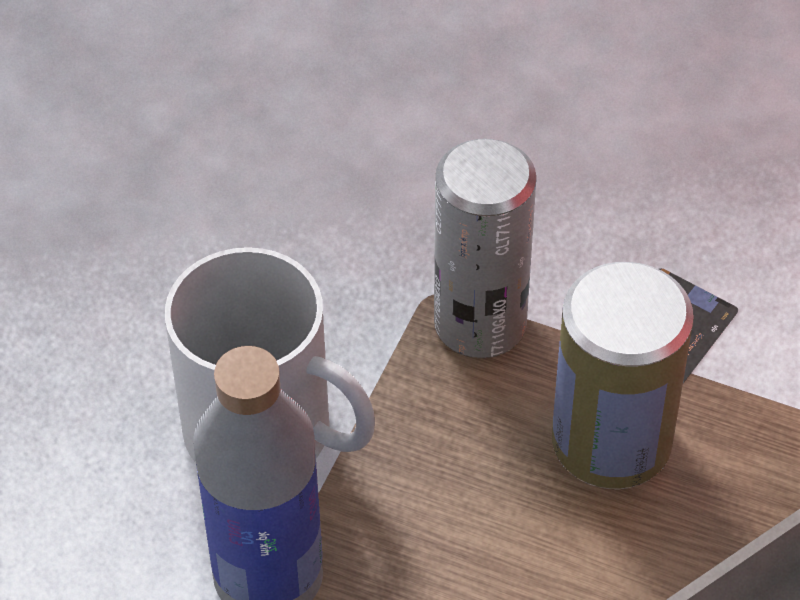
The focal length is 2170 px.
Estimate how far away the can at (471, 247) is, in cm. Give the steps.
Physical size ≈ 5.2 cm
Edges: (435, 247), (531, 249)
Size in the image = sqrt((531 - 435)^2 + (249 - 247)^2) = 96 px
Depth = focal length * physical size / size in the image = 2170 * 5.2 / 96 = 117.5 cm
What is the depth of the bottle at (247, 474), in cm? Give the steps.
Physical size ≈ 5.7 cm
Edges: (198, 478), (316, 470)
Size in the image = sqrt((316 - 198)^2 + (478 - 470)^2) = 118 px
Depth = focal length * physical size / size in the image = 2170 * 5.7 / 118 = 104.8 cm
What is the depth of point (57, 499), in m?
1.170
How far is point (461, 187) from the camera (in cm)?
112.7
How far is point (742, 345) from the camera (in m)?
1.230
